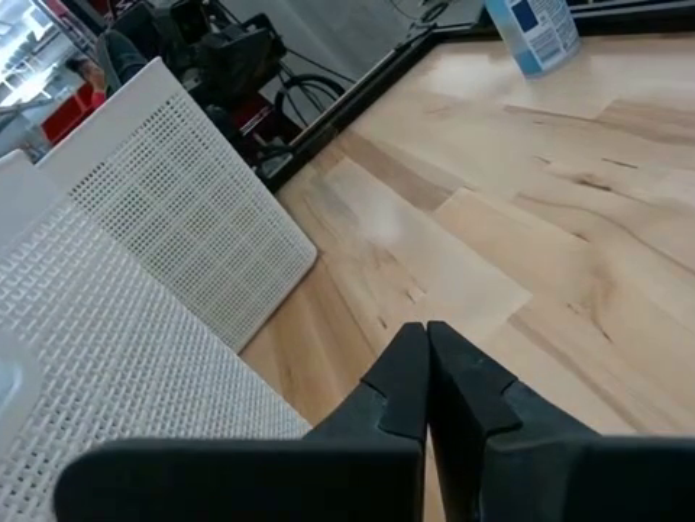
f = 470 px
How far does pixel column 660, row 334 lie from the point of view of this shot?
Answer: 0.204 meters
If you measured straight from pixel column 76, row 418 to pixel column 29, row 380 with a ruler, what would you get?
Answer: 0.020 meters
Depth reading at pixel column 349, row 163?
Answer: 0.601 meters
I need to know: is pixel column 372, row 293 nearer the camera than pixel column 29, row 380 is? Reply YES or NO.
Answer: NO
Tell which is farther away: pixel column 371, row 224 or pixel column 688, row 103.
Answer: pixel column 371, row 224
